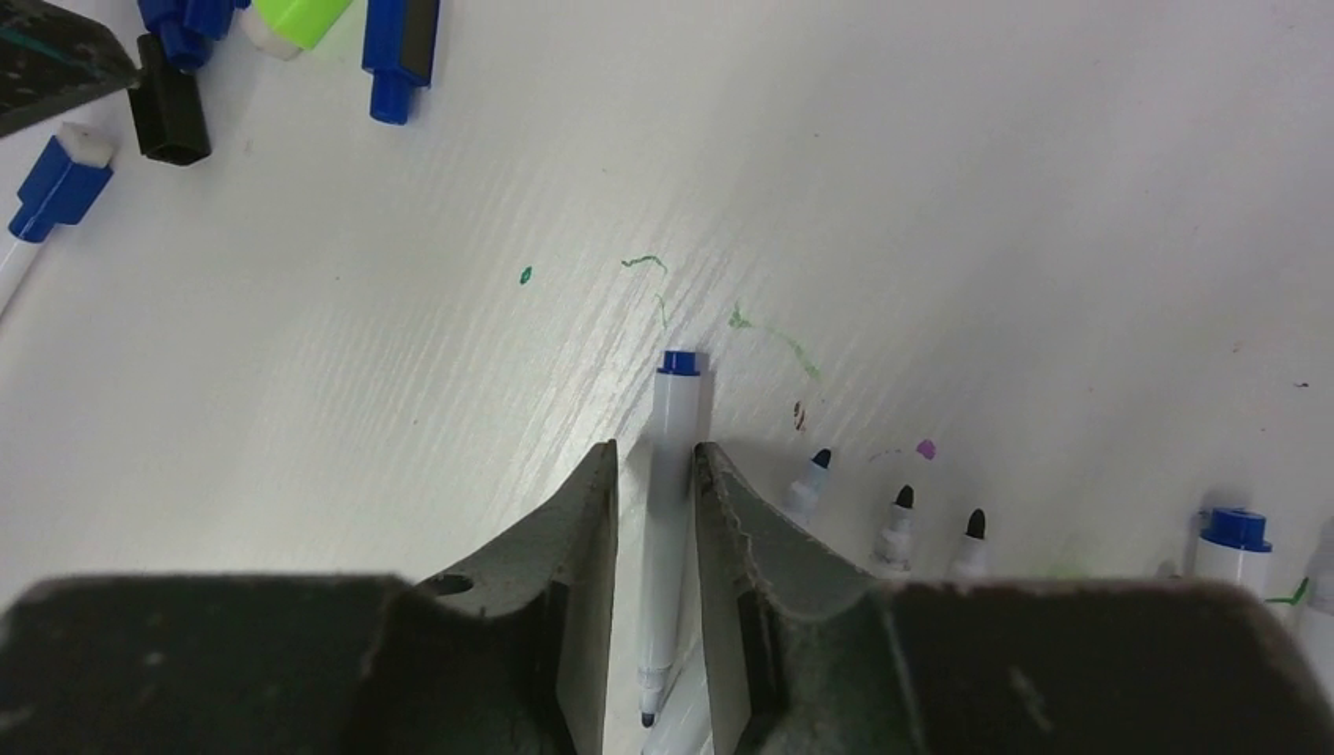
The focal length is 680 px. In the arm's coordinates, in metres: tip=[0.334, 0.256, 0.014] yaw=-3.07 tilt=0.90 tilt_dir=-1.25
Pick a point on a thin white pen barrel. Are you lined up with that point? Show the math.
Thin white pen barrel: pixel (674, 428)
Going straight down, the gripper lands at: (664, 452)
Gap right in the picture ≈ 0.002 m
Gap up in the picture ≈ 0.006 m
Picture right, in the arm's axes = (cos(yaw), sin(yaw)) = (cos(-3.07), sin(-3.07)) = (-0.997, -0.072)
Picture up, in the arm's axes = (-sin(yaw), cos(yaw)) = (0.072, -0.997)
Move = gap right * picture right + gap up * picture up = 0.002 * (-0.997, -0.072) + 0.006 * (0.072, -0.997) = (-0.002, -0.006) m
Goal = tip + move = (0.334, 0.256) + (-0.002, -0.006) = (0.332, 0.250) m
Distance to move = sqrt((-0.002)^2 + (-0.006)^2) = 0.006 m
Lined up (within 0.02 m)? 0.006 < 0.02, so yes
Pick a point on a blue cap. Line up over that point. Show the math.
Blue cap: pixel (1234, 530)
Going straight down, the gripper lands at: (664, 452)
Gap right in the picture ≈ 0.107 m
Gap up in the picture ≈ -0.009 m
Picture right, in the arm's axes = (cos(yaw), sin(yaw)) = (cos(-3.07), sin(-3.07)) = (-0.997, -0.072)
Picture up, in the arm's axes = (-sin(yaw), cos(yaw)) = (0.072, -0.997)
Move = gap right * picture right + gap up * picture up = 0.107 * (-0.997, -0.072) + (-0.009) * (0.072, -0.997) = (-0.107, 0.001) m
Goal = tip + move = (0.334, 0.256) + (-0.107, 0.001) = (0.227, 0.257) m
Distance to move = sqrt((-0.107)^2 + 0.001^2) = 0.107 m
Already lined up (within 0.02 m)? 0.107 >= 0.02, so no
